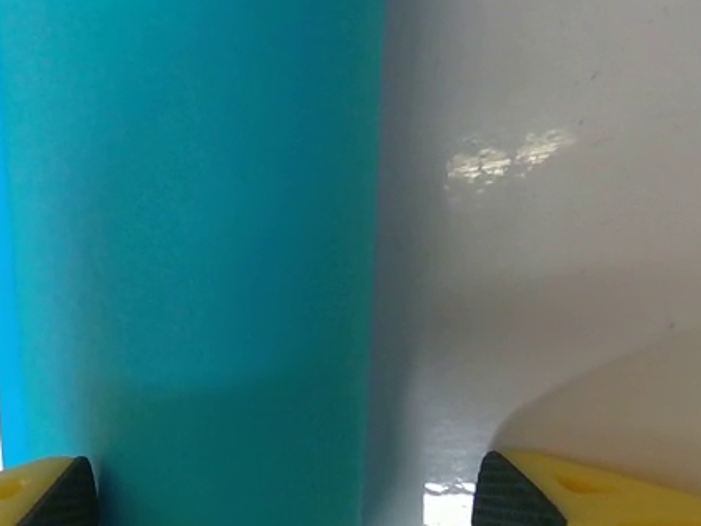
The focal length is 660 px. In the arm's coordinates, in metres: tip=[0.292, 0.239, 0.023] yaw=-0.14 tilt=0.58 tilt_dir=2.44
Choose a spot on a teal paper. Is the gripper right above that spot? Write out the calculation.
Teal paper: pixel (177, 0)
Going straight down, the gripper lands at: (288, 487)
Offset right in the image ≈ -0.004 m
Offset up in the image ≈ 0.064 m
Image right, in the arm's axes = (cos(yaw), sin(yaw)) = (cos(-0.14), sin(-0.14)) = (0.990, -0.140)
Image up, in the arm's axes = (-sin(yaw), cos(yaw)) = (0.140, 0.990)
Move = offset right × image right + offset up × image up = -0.004 × (0.990, -0.140) + 0.064 × (0.140, 0.990) = (0.005, 0.064) m
New position = tip + move = (0.292, 0.239) + (0.005, 0.064) = (0.297, 0.303) m
Length of the move = √(0.005² + 0.064²) = 0.064 m
Lined up (within 0.02 m)? 0.064 ≥ 0.02, so no
